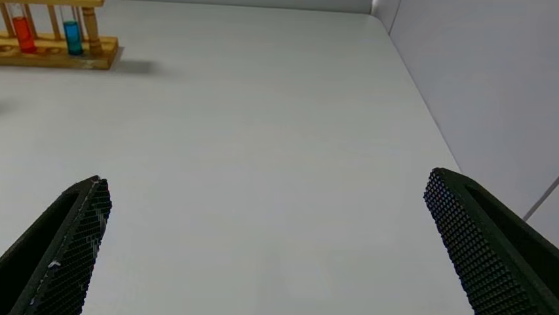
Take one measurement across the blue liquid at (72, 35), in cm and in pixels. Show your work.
Real span ≈ 3.8 cm
Edge pixels: (70, 21), (76, 54)
Apparent span = √((76 − 70)² + (54 − 21)²) = 34 px
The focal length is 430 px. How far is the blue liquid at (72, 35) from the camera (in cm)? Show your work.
Depth = focal length × real span ÷ apparent span = 430 × 3.8 ÷ 34 = 48.1 cm
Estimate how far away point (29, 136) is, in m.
0.435
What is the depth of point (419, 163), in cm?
44.4
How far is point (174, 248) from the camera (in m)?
0.347
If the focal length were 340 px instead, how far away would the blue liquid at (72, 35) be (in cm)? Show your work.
Depth = focal length × real span ÷ apparent span = 340 × 3.8 ÷ 34 = 38.0 cm
